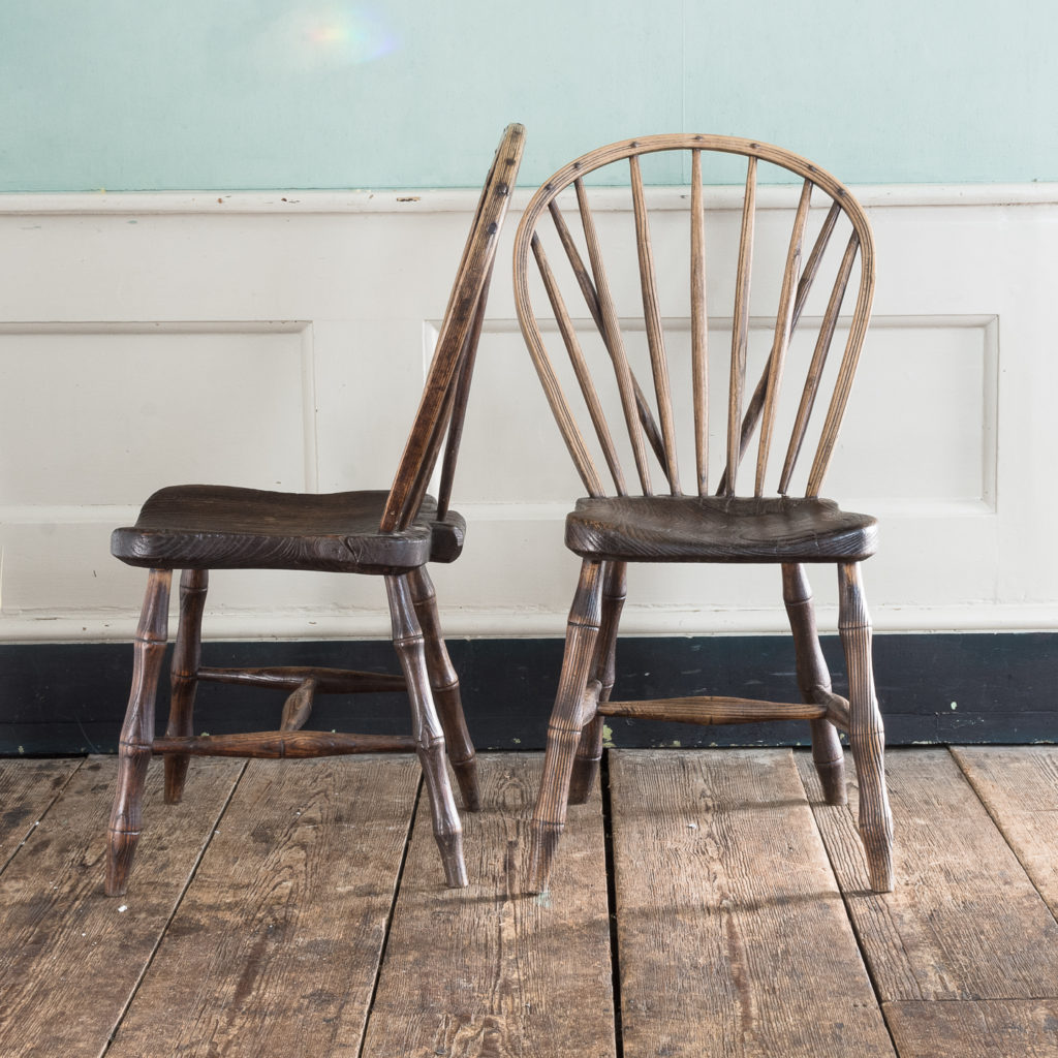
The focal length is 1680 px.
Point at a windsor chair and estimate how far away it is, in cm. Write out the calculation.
Position in the image: (322, 548)
Edge pixels: (122, 892), (524, 130)
Apparent size = sqrt((524 - 122)**2 + (892 - 130)**2) = 862 px
True size ~ 102.1 cm
Depth = focal length * true size / apparent size = 1680 * 102.1 / 862 = 199.0 cm
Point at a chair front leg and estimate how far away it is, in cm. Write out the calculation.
Position in the image: (564, 724)
Edge pixels: (535, 890), (596, 563)
Apparent size = sqrt((596 - 535)**2 + (890 - 563)**2) = 333 px
True size ~ 39.6 cm
Depth = focal length * true size / apparent size = 1680 * 39.6 / 333 = 199.8 cm
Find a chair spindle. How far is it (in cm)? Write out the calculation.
Position in the image: (697, 324)
Edge pixels: (694, 150), (701, 493)
Apparent size = sqrt((701 - 694)**2 + (493 - 150)**2) = 343 px
True size ~ 45.1 cm
Depth = focal length * true size / apparent size = 1680 * 45.1 / 343 = 220.9 cm
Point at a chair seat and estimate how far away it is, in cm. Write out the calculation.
Position in the image: (281, 532)
Edge pixels: (117, 529), (463, 535)
Apparent size = sqrt((463 - 117)**2 + (535 - 529)**2) = 346 px
True size ~ 40.4 cm
Depth = focal length * true size / apparent size = 1680 * 40.4 / 346 = 196.2 cm
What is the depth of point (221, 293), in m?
2.366
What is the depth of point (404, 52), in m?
2.316
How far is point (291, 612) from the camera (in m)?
2.443
